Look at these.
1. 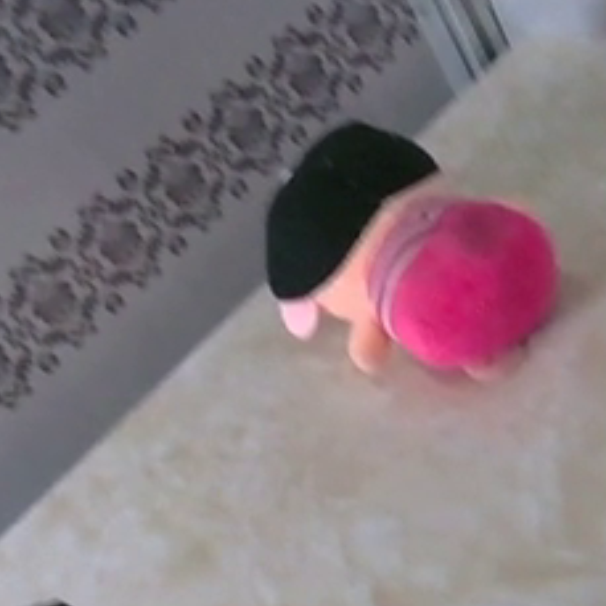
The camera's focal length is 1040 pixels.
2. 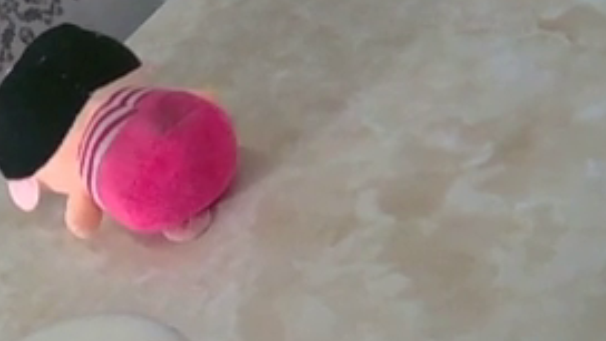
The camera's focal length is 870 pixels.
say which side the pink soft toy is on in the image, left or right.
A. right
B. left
B. left

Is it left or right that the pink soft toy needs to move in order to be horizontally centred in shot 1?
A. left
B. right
A. left

